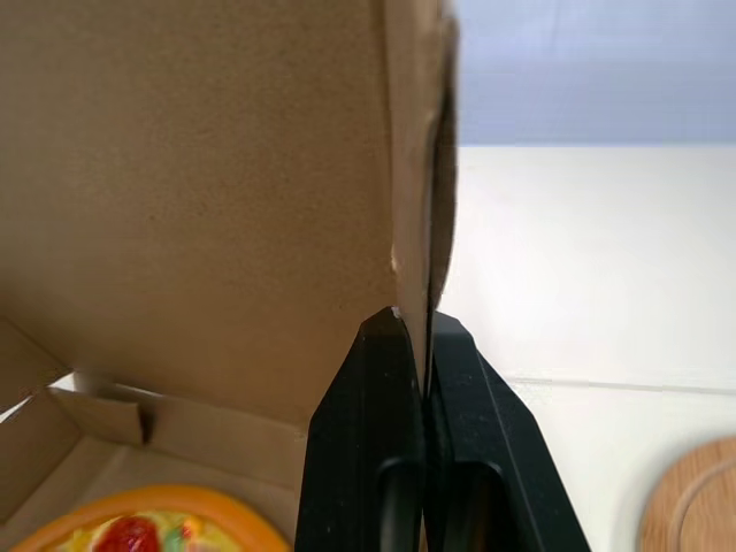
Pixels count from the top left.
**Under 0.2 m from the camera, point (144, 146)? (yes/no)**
yes

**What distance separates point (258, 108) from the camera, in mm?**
Roughly 88 mm.

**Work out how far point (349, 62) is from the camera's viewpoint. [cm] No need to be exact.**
Point (349, 62) sits about 7 cm away.

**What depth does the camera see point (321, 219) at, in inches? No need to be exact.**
Depth: 4 in.

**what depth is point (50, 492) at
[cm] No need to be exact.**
I'd say 24 cm.

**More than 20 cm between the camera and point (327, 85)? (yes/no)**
no

